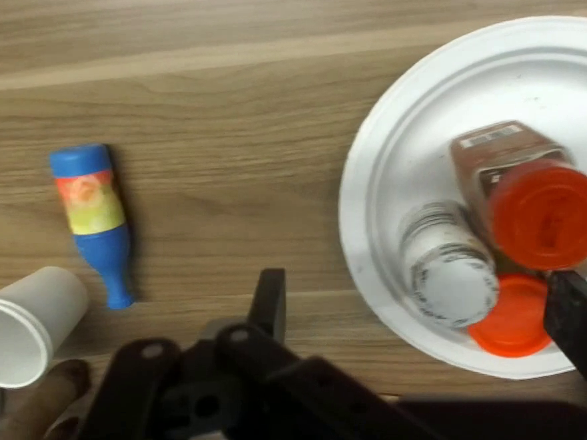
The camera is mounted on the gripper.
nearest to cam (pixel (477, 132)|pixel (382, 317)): Pixel (477, 132).
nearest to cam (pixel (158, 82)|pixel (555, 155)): Pixel (555, 155).
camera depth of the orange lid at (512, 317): 26.1 centimeters.
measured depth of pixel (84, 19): 29.6 centimeters.
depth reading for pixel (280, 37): 28.1 centimeters.
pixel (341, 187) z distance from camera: 28.5 centimeters.
